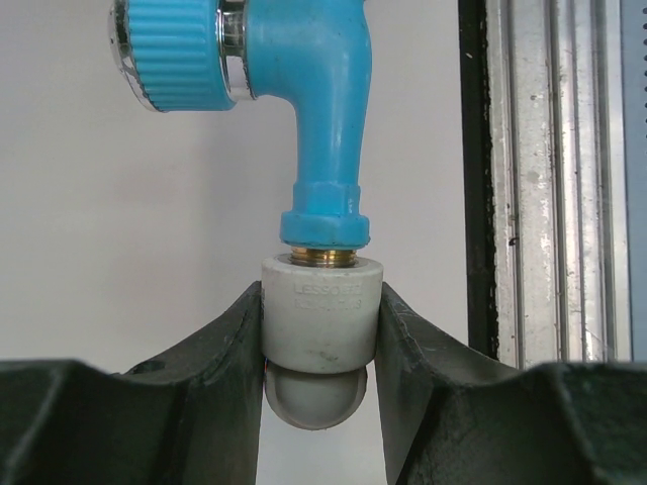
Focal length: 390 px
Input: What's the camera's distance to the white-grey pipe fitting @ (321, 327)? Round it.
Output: Roughly 4 in from the viewpoint.
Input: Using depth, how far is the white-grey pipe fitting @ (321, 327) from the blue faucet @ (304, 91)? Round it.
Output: The distance is about 3 in.
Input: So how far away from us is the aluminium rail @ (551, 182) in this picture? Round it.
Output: That's 12 in.
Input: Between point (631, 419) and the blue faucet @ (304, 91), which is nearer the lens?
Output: It's point (631, 419).
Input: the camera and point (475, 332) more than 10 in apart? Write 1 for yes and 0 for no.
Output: 1
